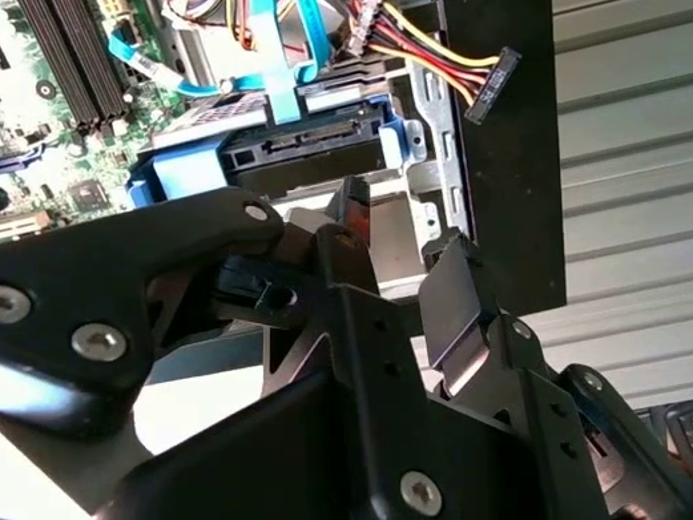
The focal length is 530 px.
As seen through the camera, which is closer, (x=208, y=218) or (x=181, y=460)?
(x=181, y=460)

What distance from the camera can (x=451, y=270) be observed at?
147 millimetres

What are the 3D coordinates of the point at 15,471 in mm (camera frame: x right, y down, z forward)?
(-39, 25, 63)

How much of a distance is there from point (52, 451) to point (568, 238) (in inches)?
15.62

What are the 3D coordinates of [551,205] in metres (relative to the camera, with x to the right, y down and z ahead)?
(0.079, -0.021, 0.200)

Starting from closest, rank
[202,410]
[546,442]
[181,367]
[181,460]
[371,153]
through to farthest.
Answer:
1. [181,460]
2. [546,442]
3. [371,153]
4. [181,367]
5. [202,410]

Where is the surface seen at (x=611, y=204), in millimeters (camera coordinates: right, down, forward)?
(198, -42, 385)

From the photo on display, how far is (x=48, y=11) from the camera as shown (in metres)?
0.312

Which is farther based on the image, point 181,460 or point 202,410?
point 202,410

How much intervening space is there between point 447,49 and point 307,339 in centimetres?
12.2

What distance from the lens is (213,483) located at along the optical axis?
0.199 ft

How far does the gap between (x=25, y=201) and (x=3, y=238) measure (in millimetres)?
31

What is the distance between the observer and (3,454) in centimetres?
6.3

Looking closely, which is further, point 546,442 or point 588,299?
point 588,299

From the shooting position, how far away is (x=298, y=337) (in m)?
0.111

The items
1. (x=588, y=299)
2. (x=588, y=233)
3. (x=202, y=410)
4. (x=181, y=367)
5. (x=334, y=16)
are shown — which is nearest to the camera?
(x=181, y=367)

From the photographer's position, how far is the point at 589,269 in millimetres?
411

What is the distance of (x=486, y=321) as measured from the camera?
0.127 metres

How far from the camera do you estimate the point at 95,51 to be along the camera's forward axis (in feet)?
1.053

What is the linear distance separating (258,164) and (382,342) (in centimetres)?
14.6

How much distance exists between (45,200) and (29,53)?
3.79 inches

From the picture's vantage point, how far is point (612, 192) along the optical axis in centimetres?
38.1

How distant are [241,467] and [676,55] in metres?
0.388
